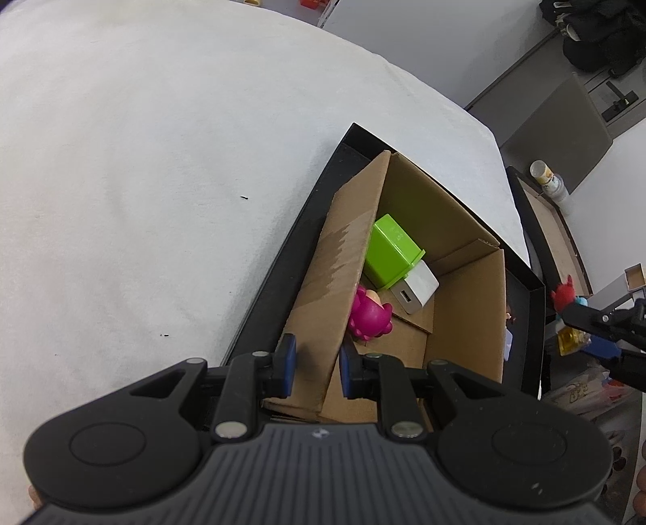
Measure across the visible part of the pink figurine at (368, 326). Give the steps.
Real span ≈ 3.4 cm
Edges: (365, 341), (376, 299)
Span in the image = sqrt((376 - 365)^2 + (341 - 299)^2) = 43 px
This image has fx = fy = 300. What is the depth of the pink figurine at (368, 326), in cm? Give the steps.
Distance from the camera = focal length * real span / span in the image = 300 * 3.4 / 43 = 23.7 cm
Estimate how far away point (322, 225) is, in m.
0.268
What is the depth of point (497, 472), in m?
0.039
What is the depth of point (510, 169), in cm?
56.8
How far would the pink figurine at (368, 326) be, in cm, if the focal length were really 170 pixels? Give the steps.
Distance from the camera = focal length * real span / span in the image = 170 * 3.4 / 43 = 13.4 cm
